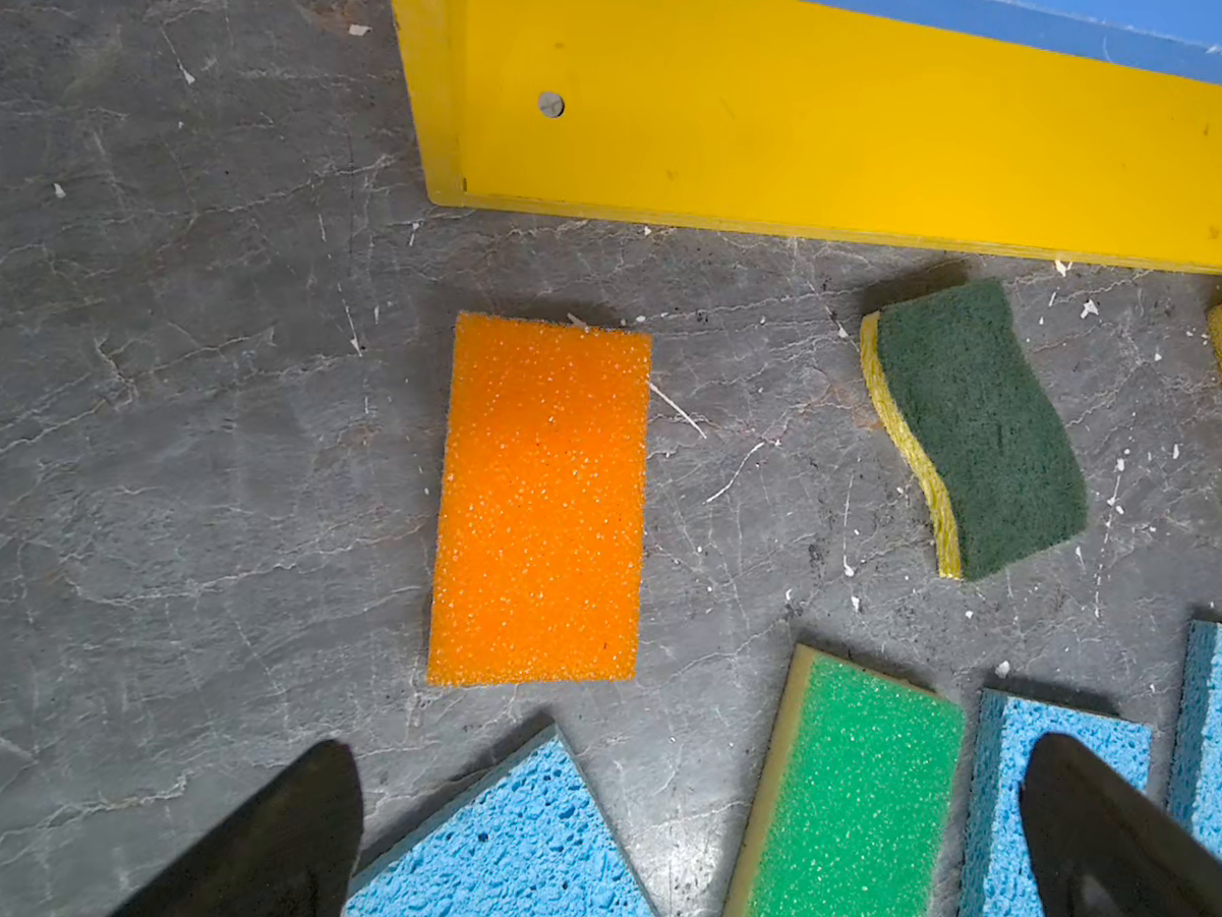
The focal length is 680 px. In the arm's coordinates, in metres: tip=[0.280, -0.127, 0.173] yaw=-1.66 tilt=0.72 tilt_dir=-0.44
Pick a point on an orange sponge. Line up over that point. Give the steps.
Orange sponge: pixel (535, 614)
Spot straight below the gripper: (573, 645)
Error right in the image ≈ -0.013 m
Error up in the image ≈ 0.010 m
Image right, in the arm's axes = (cos(yaw), sin(yaw)) = (cos(-1.66), sin(-1.66)) = (-0.089, -0.996)
Image up, in the arm's axes = (-sin(yaw), cos(yaw)) = (0.996, -0.089)
Move = error right * image right + error up * image up = -0.013 * (-0.089, -0.996) + 0.010 * (0.996, -0.089) = (0.011, 0.012) m
Target = tip + move = (0.280, -0.127) + (0.011, 0.012) = (0.291, -0.115) m
Distance to move = sqrt(0.011^2 + 0.012^2) = 0.016 m
Already lined up (within 0.02 m)? 0.016 < 0.02, so yes
